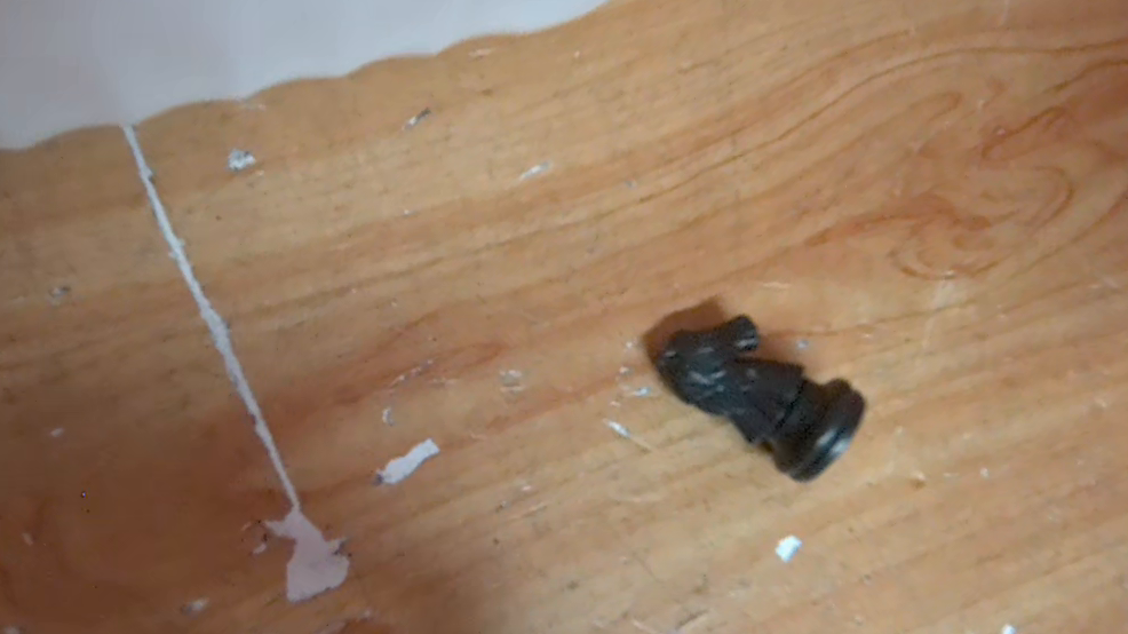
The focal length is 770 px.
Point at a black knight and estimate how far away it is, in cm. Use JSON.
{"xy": [760, 402], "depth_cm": 12.7}
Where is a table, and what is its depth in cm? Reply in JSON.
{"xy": [1010, 87], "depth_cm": 15.6}
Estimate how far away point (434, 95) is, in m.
0.13
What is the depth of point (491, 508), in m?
0.13
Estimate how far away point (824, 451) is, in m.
0.12
